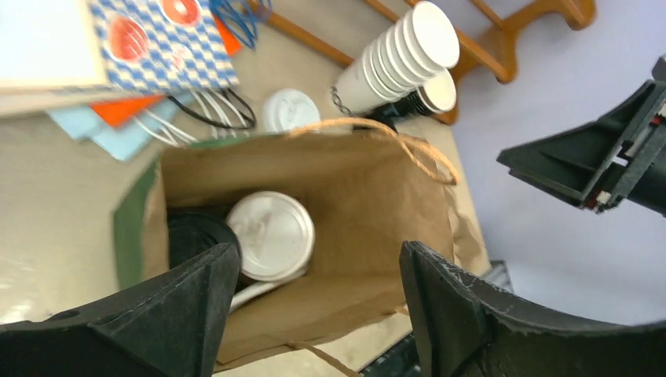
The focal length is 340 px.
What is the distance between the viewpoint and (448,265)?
0.111 m

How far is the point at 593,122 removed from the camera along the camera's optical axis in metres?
0.274

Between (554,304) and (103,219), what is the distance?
851mm

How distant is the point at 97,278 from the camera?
34.3cm

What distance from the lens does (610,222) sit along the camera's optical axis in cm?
62.6

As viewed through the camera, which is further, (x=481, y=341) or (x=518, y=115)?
(x=518, y=115)

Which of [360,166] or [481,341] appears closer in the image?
[481,341]

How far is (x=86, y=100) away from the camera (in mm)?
343

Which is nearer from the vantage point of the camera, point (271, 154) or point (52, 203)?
point (271, 154)

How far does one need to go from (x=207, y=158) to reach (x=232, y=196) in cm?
13.2

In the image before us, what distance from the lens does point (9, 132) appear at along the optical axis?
0.322 m

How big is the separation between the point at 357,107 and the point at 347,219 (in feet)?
0.815

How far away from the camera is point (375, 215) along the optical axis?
1.084 feet

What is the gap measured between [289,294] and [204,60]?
295 mm

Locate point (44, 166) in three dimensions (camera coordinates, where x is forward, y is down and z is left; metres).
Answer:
(0.333, -0.025, 0.293)

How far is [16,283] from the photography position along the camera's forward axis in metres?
0.307

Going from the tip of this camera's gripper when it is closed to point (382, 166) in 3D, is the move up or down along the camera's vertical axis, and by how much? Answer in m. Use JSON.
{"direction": "up", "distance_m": 0.049}

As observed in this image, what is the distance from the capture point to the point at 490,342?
0.231 ft

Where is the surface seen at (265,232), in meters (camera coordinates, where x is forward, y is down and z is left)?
(0.327, 0.039, 0.071)

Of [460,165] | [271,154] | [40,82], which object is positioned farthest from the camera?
[460,165]

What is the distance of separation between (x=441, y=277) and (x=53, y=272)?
1.256ft

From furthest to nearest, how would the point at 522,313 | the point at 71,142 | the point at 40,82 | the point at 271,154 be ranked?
the point at 71,142, the point at 40,82, the point at 271,154, the point at 522,313

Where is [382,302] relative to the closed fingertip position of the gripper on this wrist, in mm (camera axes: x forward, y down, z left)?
(101, 57, -41)

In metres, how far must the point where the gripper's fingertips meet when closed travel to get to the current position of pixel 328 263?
0.240

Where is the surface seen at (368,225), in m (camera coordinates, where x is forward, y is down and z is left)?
(0.337, 0.033, -0.030)

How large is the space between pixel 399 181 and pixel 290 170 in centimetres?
9.8

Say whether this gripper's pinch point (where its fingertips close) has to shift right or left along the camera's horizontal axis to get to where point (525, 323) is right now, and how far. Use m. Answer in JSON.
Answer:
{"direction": "right", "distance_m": 0.043}
